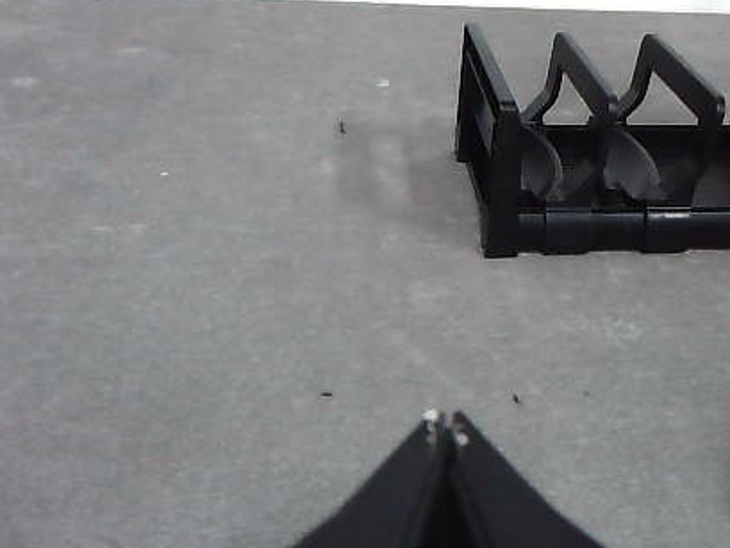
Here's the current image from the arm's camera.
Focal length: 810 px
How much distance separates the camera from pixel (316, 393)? 31.5 centimeters
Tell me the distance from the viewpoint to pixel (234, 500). 27.3 centimeters
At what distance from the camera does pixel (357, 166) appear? 47.3 centimeters
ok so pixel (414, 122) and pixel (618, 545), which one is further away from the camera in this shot pixel (414, 122)
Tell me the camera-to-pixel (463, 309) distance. 36.0 centimeters
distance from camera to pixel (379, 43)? 65.1 centimeters
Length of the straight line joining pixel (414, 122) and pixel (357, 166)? 7.6 centimeters
